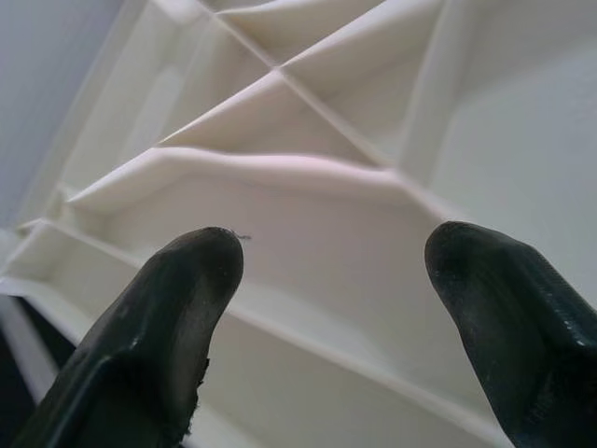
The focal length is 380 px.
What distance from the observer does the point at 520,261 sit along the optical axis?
0.221 feet

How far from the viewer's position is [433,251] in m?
0.093

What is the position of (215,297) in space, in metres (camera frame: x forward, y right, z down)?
(0.084, -0.021, 0.016)

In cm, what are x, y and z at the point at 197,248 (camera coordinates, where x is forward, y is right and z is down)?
(8.0, -2.4, 0.5)

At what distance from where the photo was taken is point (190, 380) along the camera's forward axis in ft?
0.226

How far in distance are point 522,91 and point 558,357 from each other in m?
0.091

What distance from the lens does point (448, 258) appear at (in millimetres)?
88

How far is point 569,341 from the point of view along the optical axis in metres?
0.055

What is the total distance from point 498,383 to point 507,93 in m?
0.090

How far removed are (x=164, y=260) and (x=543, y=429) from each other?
72 mm

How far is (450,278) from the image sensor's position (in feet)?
0.288

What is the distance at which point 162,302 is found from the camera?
0.062 m

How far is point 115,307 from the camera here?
63mm

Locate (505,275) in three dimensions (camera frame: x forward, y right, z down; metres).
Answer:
(0.068, 0.036, 0.009)

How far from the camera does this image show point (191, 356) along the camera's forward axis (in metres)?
0.069

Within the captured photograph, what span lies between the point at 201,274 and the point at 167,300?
0.015 metres

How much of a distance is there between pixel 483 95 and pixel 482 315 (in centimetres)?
7.9
